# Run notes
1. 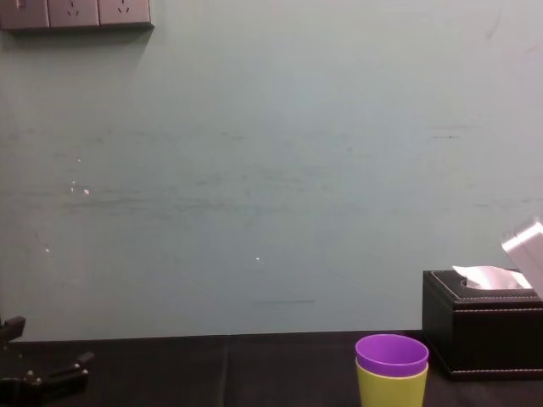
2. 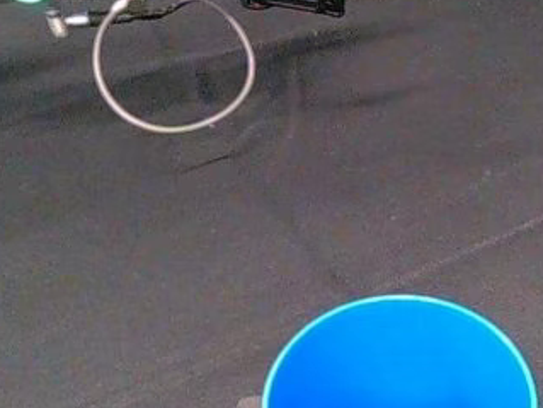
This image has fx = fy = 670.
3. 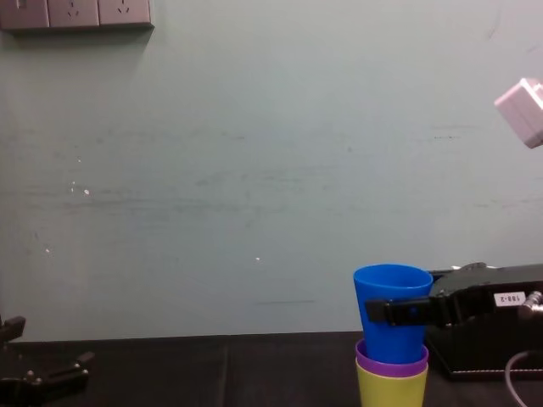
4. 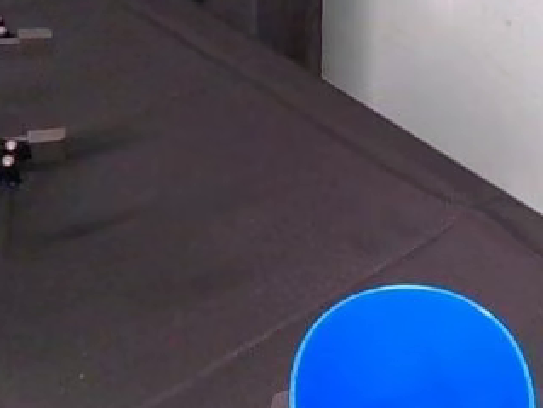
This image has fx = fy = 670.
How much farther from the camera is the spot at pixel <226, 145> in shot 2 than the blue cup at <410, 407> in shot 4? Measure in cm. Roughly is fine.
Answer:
22 cm
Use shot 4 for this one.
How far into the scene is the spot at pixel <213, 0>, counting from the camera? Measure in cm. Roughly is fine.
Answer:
91 cm
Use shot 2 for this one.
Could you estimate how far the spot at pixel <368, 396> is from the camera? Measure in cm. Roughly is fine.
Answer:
19 cm
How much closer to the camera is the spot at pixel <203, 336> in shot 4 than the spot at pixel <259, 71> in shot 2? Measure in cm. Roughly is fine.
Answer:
10 cm
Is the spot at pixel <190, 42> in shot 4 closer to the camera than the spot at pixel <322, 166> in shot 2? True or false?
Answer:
false
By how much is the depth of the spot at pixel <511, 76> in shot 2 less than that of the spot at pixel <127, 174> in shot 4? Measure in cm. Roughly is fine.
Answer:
9 cm
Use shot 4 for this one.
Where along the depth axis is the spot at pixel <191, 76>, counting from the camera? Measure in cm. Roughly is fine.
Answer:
64 cm
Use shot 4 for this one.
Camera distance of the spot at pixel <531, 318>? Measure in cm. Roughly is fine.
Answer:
38 cm
